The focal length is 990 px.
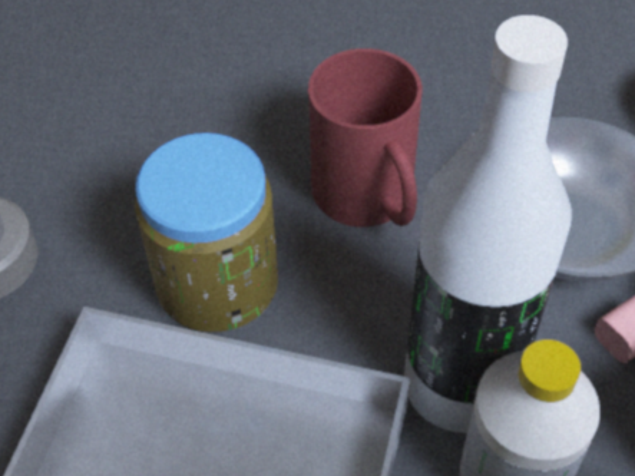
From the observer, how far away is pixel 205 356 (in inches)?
25.99

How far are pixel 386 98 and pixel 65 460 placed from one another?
0.34 metres

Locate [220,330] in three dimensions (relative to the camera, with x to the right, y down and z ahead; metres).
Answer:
(-0.067, 0.063, 0.682)

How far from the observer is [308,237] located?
2.422 feet

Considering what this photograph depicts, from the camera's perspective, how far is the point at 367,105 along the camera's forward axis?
74.5 centimetres

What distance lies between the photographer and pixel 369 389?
638mm

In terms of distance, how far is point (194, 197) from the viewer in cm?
61.1

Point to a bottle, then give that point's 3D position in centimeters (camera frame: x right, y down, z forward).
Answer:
(489,232), at (8.4, -0.2, 48.5)

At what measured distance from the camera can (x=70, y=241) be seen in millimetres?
739

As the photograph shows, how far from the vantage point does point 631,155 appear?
741mm

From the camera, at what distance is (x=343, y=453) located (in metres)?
0.63

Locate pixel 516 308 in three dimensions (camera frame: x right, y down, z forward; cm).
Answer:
(10.5, 3.8, 52.8)

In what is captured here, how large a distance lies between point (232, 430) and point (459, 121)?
32.2cm
